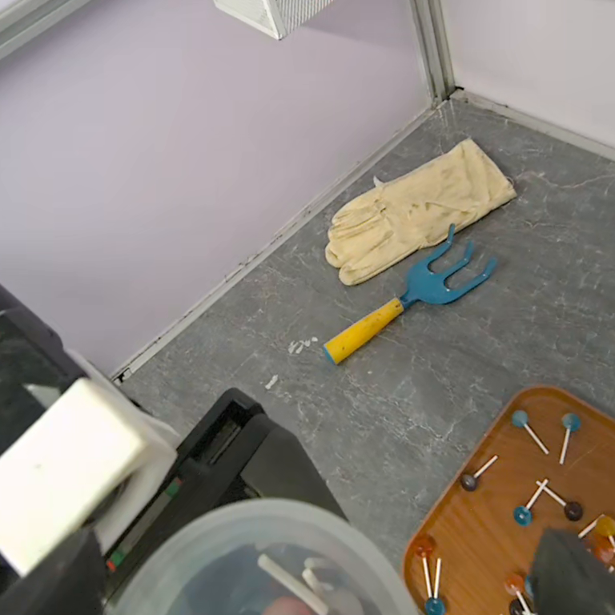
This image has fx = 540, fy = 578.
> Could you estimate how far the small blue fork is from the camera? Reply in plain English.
62.9 centimetres.
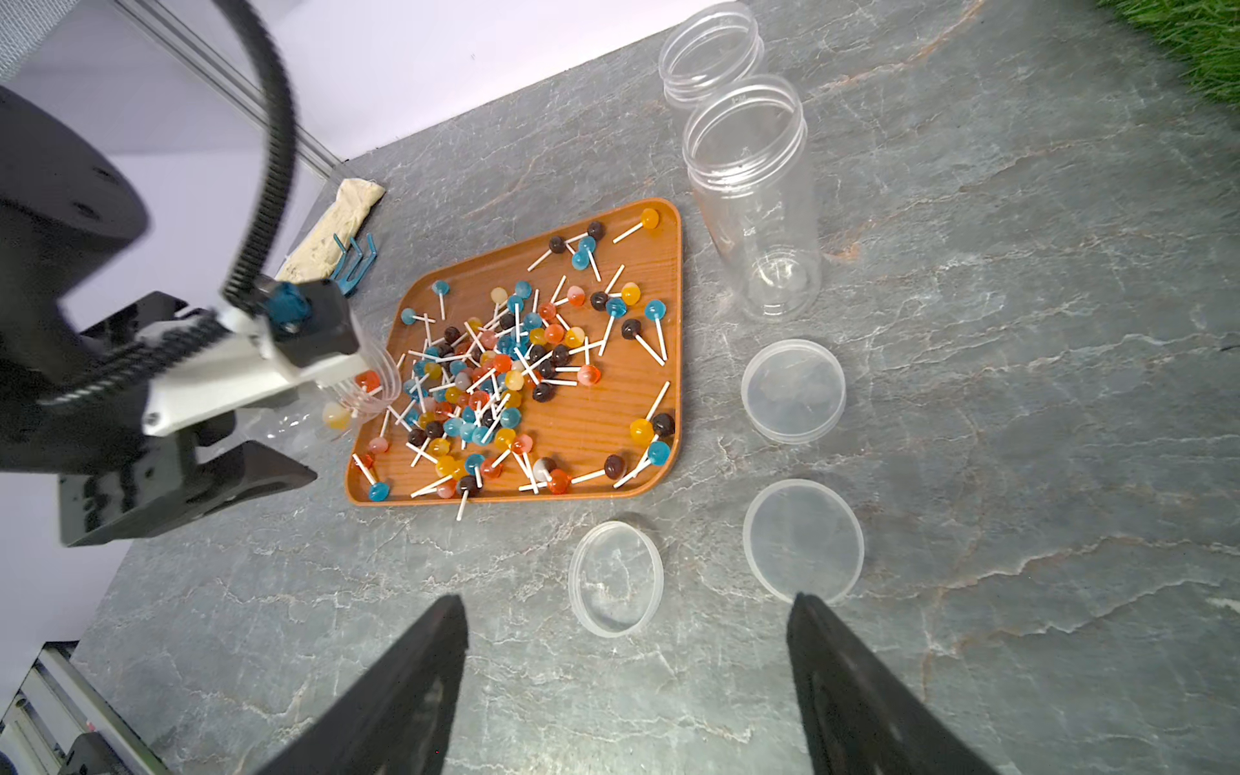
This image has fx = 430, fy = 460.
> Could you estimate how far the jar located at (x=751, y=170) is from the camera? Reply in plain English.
18.2 centimetres.
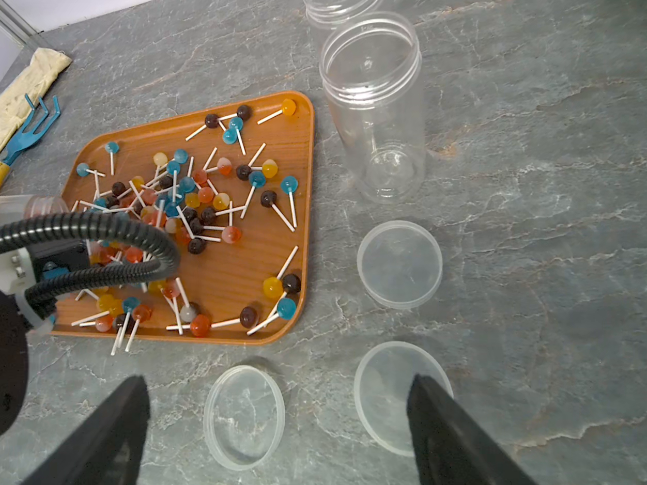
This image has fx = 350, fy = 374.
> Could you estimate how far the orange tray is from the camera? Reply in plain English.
29.1 centimetres.
